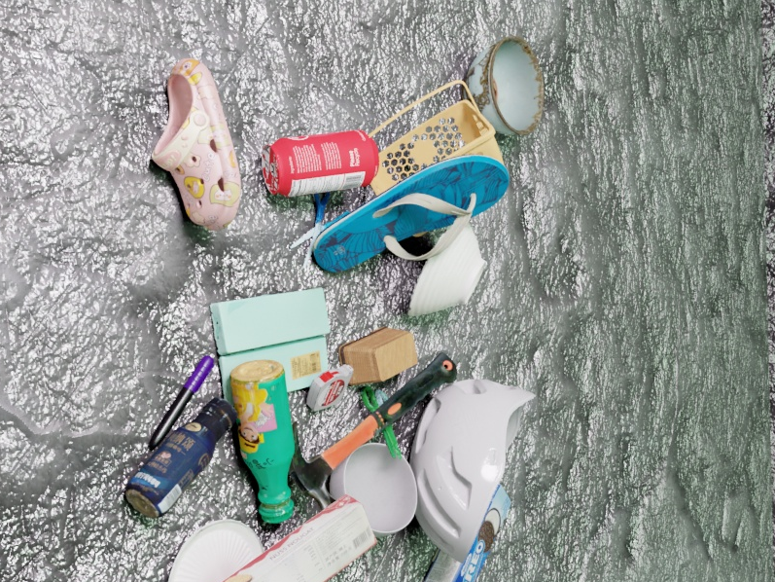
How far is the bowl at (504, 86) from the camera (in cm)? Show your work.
Opposite edges: (507, 37), (507, 136)
Physical size across the view: about 16.5 cm
Size in pixels = 136 - 37 = 99 px
Focal length: about 890 px
Depth = focal length * physical size / size in pixels = 890 * 16.5 / 99 = 148.3 cm
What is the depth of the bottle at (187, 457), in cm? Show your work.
Opposite edges: (228, 402), (135, 510)
Physical size across the view: about 16.6 cm
Size in pixels = sqrt((228 - 135)^2 + (510 - 402)^2) = 143 px
Depth = focal length * physical size / size in pixels = 890 * 16.6 / 143 = 103.3 cm
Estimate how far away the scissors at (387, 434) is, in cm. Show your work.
Opposite edges: (367, 385), (399, 458)
Physical size across the view: about 11.7 cm
Size in pixels = sqrt((399 - 367)^2 + (458 - 385)^2) = 80 px
Depth = focal length * physical size / size in pixels = 890 * 11.7 / 80 = 130.2 cm
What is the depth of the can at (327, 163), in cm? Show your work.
Opposite edges: (262, 170), (379, 157)
Physical size across the view: about 15.3 cm
Size in pixels = sqrt((379 - 262)^2 + (170 - 157)^2) = 118 px
Depth = focal length * physical size / size in pixels = 890 * 15.3 / 118 = 115.4 cm
